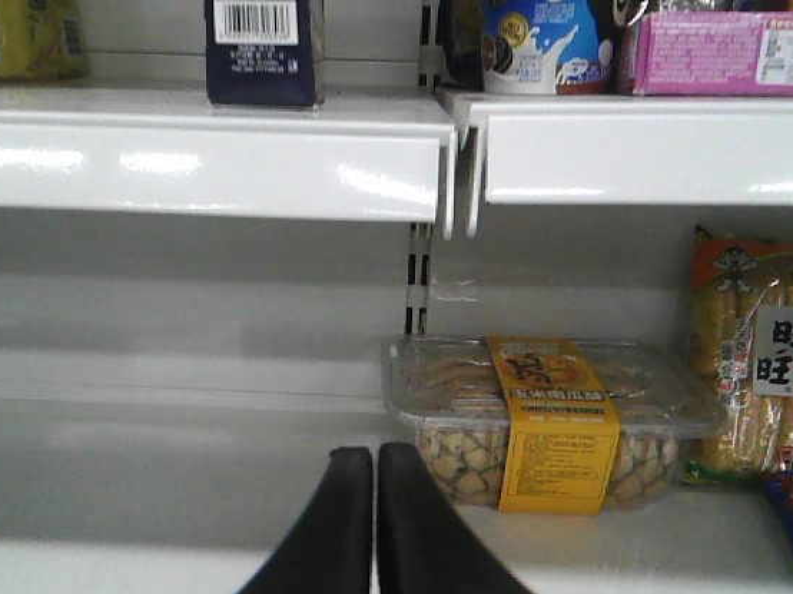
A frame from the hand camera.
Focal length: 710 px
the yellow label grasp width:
7.3 cm
